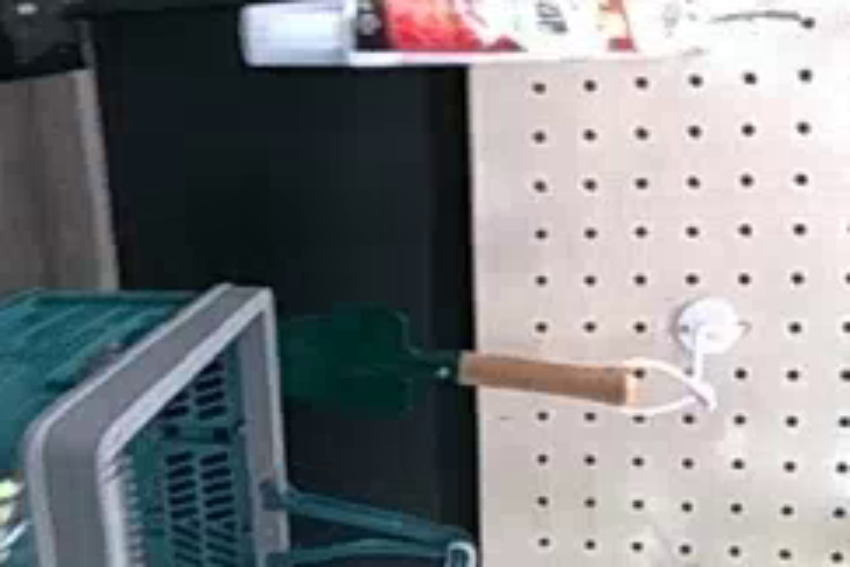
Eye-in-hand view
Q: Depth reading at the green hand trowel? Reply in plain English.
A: Around 435 mm.
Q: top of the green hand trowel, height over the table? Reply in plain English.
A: Its top is 338 mm up.
